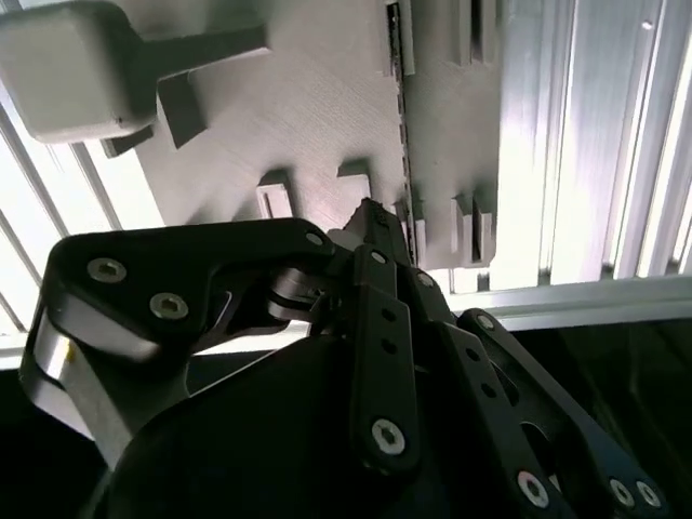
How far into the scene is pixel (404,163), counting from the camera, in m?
Maybe 0.233 m.
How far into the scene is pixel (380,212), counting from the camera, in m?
Maybe 0.158 m.
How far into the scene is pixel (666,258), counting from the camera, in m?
Maybe 0.268 m.
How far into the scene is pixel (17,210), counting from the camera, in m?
Maybe 0.285 m.
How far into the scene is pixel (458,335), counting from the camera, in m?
Maybe 0.101 m.
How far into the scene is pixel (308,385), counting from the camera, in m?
Maybe 0.076 m.
